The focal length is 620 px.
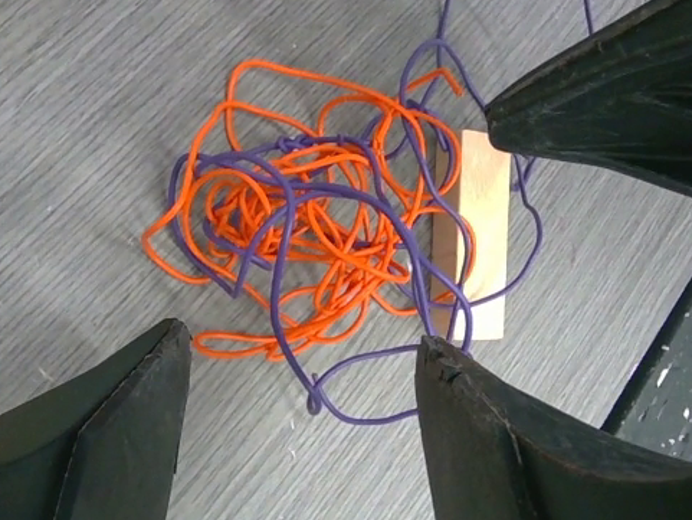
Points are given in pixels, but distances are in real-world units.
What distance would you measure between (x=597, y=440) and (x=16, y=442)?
74mm

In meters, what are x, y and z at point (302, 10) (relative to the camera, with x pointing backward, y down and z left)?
(-0.205, -0.082, 0.014)

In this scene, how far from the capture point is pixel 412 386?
23.0 centimetres

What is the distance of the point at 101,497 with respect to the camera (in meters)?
0.084

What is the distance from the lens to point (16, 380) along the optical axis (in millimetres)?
161

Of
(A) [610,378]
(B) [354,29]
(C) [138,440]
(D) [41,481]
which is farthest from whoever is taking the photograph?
(A) [610,378]

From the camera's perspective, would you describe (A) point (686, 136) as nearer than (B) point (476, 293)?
Yes

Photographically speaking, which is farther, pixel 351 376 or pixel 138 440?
pixel 351 376

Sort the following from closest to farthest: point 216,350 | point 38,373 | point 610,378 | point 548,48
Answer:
point 38,373 < point 216,350 < point 548,48 < point 610,378

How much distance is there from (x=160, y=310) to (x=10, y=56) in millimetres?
80

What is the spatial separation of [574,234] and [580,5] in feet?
0.325

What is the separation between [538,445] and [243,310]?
0.131m

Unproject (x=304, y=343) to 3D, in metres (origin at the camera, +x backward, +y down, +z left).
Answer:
(-0.204, 0.028, 0.014)

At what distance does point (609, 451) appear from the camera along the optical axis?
75mm

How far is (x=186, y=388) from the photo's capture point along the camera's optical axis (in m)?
0.144

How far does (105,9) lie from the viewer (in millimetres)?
172

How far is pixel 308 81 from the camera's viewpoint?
20.6 cm

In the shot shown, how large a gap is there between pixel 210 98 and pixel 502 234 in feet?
0.380

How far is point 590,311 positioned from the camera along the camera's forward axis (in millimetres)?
281

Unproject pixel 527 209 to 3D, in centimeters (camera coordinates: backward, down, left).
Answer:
(-26.0, -2.0, -7.4)

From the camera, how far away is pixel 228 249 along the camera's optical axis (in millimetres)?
184

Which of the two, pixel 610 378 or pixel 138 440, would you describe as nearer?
pixel 138 440
